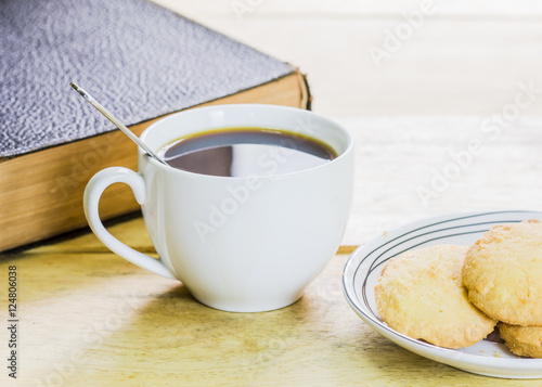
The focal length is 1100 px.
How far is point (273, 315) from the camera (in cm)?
44.9
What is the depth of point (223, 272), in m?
0.43
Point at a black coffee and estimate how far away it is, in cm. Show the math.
Position in the image: (245, 152)
Edges: (158, 152), (334, 152)
Apparent size = 334 - 158 = 176 px
True size: about 7.4 cm
Depth = focal length * true size / apparent size = 1100 * 7.4 / 176 = 46.2 cm
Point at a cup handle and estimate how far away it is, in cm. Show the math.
Position in the image: (100, 228)
Edges: (99, 171), (155, 273)
Apparent size = sqrt((155 - 99)^2 + (273 - 171)^2) = 116 px
True size: about 4.6 cm
Depth = focal length * true size / apparent size = 1100 * 4.6 / 116 = 43.6 cm
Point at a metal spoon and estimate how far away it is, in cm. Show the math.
Position in the image: (116, 123)
Edges: (71, 82), (166, 164)
Apparent size = sqrt((166 - 71)^2 + (164 - 82)^2) = 125 px
True size: about 4.9 cm
Depth = focal length * true size / apparent size = 1100 * 4.9 / 125 = 43.1 cm
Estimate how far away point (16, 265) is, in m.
0.49
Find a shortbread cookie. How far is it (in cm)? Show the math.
Position in the image: (430, 298)
Edges: (388, 262), (479, 340)
Apparent size = sqrt((479 - 388)^2 + (340 - 262)^2) = 120 px
True size: about 4.5 cm
Depth = focal length * true size / apparent size = 1100 * 4.5 / 120 = 41.2 cm
